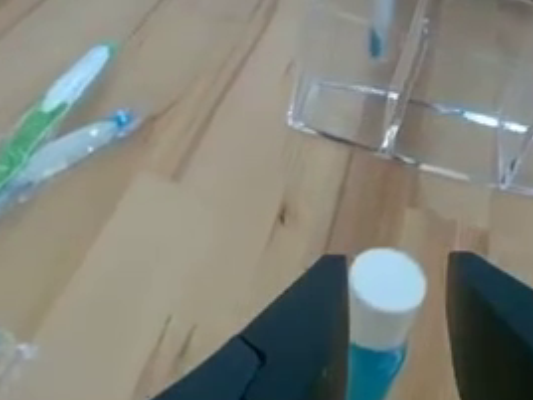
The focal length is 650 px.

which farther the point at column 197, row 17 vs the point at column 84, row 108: point at column 197, row 17
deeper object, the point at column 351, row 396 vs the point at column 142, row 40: point at column 142, row 40
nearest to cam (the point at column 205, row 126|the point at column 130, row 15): point at column 205, row 126
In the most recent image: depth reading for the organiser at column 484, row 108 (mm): 391
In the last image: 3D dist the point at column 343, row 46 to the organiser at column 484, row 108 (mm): 100
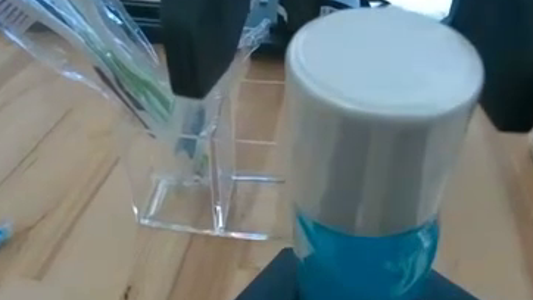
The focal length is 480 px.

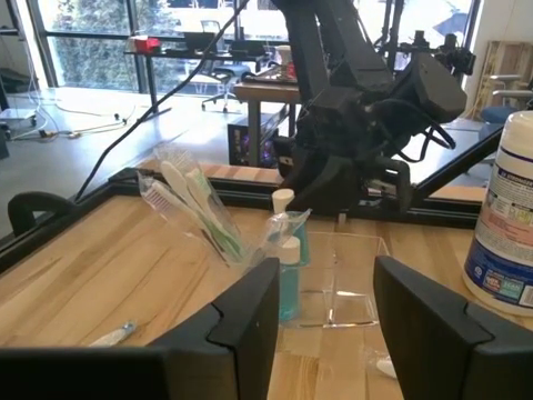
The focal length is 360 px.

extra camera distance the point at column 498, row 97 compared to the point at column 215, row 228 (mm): 2262
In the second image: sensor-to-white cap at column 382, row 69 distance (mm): 57
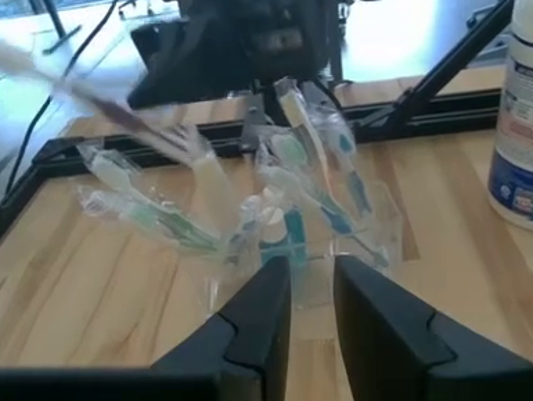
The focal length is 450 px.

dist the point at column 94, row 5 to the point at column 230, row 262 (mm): 4428
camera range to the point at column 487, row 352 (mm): 61
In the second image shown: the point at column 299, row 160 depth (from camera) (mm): 64
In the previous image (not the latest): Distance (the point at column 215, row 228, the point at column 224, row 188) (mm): 345
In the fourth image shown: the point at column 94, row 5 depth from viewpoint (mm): 4085
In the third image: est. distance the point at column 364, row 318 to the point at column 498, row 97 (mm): 2930
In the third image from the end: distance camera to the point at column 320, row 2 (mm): 507
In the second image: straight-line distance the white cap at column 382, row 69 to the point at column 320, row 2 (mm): 475
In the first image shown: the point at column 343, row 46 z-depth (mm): 417
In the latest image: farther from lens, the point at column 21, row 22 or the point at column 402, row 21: point at column 21, row 22
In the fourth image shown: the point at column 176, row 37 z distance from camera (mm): 308
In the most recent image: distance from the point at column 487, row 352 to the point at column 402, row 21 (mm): 3559
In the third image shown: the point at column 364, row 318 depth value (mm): 386
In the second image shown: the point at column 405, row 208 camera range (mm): 60
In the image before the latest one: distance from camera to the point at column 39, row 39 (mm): 4780
